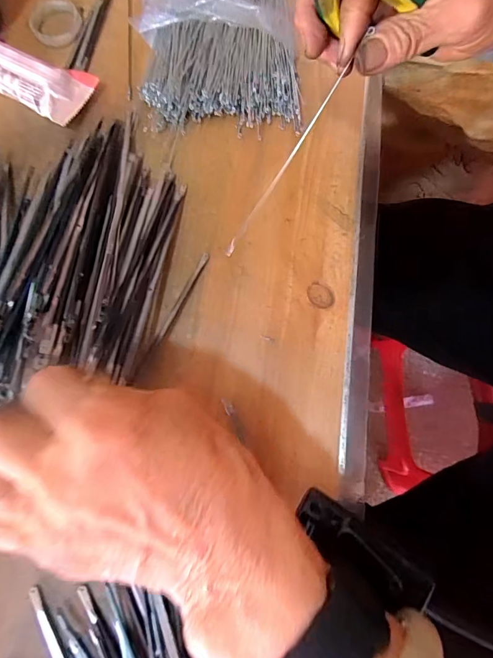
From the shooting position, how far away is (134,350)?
0.856 feet

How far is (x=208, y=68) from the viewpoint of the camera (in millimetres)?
291

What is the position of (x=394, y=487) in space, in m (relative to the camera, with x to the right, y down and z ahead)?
(0.298, 0.300, 0.811)

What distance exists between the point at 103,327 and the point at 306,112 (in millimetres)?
227

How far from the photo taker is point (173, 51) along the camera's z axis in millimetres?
286

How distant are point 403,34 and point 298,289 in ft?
0.545

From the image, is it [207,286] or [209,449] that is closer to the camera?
[209,449]

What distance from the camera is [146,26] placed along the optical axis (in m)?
0.284

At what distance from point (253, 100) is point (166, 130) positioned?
7.8 centimetres

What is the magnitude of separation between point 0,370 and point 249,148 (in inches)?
9.19

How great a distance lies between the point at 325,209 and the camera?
0.279 meters

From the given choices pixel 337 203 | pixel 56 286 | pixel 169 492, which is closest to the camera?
pixel 169 492

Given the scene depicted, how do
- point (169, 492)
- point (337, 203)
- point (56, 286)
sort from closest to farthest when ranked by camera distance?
point (169, 492) < point (56, 286) < point (337, 203)

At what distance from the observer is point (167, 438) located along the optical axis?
0.550 ft

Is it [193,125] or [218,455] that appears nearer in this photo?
[218,455]

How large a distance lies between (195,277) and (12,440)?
0.150 metres

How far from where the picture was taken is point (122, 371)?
0.835ft

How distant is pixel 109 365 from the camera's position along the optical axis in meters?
0.251

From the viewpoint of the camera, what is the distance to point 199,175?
293mm

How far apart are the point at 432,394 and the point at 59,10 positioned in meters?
0.887

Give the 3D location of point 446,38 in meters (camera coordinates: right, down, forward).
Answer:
(0.102, -0.147, 0.161)

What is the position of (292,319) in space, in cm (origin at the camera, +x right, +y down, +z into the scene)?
(3.4, -1.0, 27.1)

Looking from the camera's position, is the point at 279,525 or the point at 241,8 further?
the point at 241,8
